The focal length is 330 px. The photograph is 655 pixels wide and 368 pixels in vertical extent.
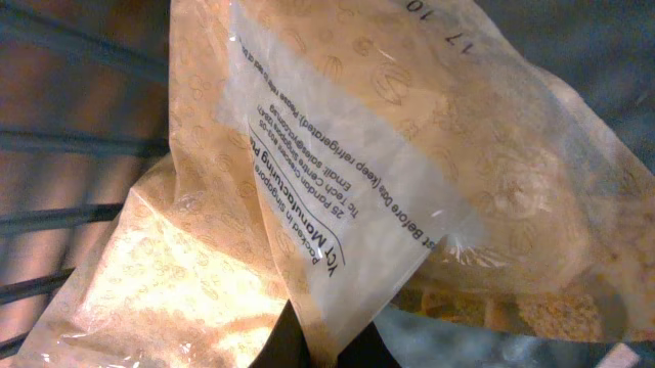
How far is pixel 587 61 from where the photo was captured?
6.69 inches

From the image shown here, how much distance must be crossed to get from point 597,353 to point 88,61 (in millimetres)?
258

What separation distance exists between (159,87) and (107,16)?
3.7cm

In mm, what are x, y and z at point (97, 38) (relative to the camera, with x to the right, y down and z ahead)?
(-79, -50, 112)

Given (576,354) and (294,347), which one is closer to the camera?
(294,347)

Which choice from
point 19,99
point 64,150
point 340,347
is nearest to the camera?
point 340,347

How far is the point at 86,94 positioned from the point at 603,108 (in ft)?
0.772

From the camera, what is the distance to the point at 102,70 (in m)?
0.120

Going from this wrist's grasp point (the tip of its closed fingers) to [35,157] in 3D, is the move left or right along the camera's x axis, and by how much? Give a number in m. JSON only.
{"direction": "left", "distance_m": 0.103}

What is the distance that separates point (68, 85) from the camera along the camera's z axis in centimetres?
11.3

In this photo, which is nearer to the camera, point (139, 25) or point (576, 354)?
point (139, 25)

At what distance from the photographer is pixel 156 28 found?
0.424 ft

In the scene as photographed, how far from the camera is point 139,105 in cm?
14.2

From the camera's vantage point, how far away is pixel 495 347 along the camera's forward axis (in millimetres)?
194

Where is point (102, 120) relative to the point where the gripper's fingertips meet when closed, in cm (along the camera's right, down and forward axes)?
(-8.8, -5.9, 3.5)

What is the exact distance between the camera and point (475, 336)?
197mm

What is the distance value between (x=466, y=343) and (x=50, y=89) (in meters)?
0.235

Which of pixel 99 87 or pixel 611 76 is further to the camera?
pixel 611 76

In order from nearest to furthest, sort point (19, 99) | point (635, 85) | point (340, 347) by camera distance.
point (340, 347) → point (19, 99) → point (635, 85)

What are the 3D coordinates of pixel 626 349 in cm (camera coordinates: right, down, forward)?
(14.0, 7.7, 15.5)

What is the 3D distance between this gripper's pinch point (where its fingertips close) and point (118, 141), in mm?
115

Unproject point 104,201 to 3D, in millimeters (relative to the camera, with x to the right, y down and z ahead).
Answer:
(-105, 8, 156)

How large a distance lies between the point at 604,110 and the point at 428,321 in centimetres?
15.1

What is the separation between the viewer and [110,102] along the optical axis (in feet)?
0.423

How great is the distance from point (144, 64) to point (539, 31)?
19.4 cm

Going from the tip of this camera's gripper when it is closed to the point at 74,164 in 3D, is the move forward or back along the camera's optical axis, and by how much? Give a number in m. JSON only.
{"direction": "forward", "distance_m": 0.036}

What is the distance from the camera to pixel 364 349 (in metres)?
0.060
